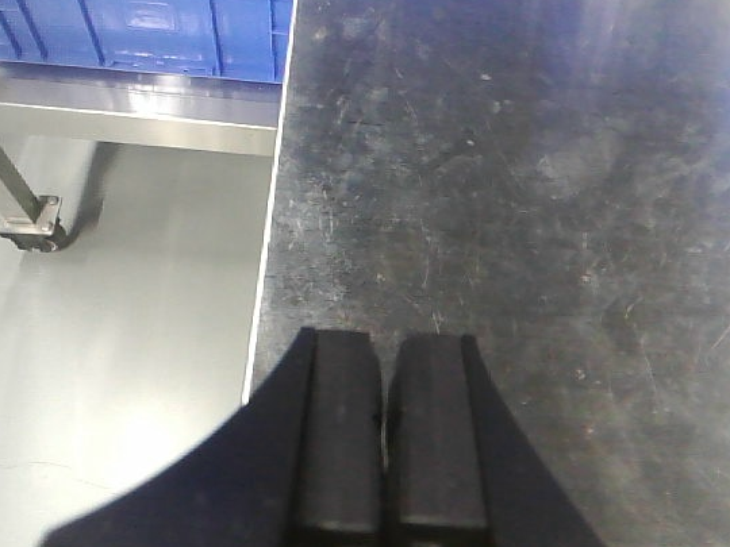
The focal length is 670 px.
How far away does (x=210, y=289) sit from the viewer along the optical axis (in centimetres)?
115.6

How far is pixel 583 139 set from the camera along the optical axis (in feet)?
1.009

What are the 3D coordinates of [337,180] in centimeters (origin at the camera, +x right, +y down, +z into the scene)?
(-1.2, -4.1, 28.9)

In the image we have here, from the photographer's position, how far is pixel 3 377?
106.0 cm

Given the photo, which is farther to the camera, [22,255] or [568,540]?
[22,255]

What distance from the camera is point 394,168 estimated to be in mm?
293

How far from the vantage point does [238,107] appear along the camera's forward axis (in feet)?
2.610

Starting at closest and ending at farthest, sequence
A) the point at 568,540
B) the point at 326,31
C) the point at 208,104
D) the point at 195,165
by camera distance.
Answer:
1. the point at 568,540
2. the point at 326,31
3. the point at 208,104
4. the point at 195,165

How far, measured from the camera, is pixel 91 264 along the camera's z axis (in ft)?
3.804

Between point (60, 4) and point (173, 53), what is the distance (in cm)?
12.6

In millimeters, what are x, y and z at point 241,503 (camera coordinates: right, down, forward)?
(-13, 24, 74)

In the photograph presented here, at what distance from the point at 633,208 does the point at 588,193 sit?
20 mm

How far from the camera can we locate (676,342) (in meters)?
0.264

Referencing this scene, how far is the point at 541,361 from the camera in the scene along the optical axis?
257 millimetres

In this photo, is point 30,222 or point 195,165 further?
point 195,165

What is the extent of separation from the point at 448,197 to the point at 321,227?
0.057 meters

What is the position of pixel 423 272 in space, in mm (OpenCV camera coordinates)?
(24, -1, 271)

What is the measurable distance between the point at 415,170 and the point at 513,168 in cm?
4.4

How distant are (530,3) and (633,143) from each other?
9.8cm

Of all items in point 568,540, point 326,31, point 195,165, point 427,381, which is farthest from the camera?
point 195,165

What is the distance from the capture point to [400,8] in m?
0.339

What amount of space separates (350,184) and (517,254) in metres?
0.076

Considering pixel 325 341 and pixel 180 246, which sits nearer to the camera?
pixel 325 341
